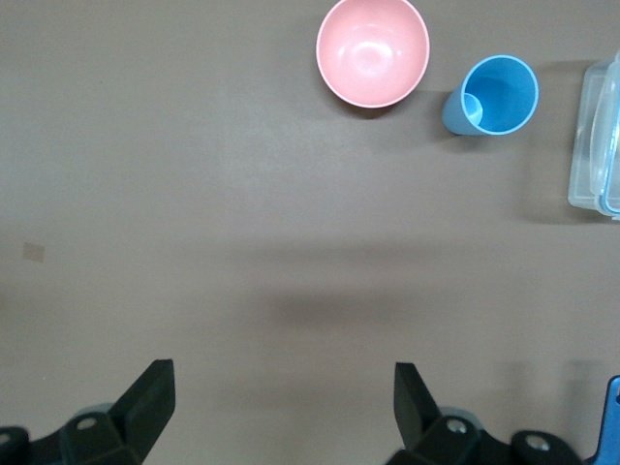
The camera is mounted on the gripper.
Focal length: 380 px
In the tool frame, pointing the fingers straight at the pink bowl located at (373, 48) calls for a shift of 9 cm right and 26 cm up.
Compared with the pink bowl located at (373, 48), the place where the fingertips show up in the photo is lower.
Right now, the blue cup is 45 cm from the gripper tips.
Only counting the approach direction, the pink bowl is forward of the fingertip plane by 35 cm.
